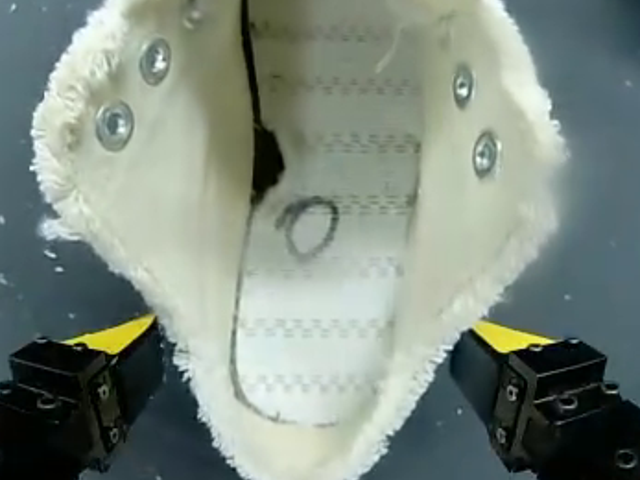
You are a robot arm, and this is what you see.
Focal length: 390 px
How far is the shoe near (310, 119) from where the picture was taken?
151 mm
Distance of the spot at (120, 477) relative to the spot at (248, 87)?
211 mm
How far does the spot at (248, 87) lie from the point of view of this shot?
141 mm
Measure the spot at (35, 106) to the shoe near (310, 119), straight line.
139 mm
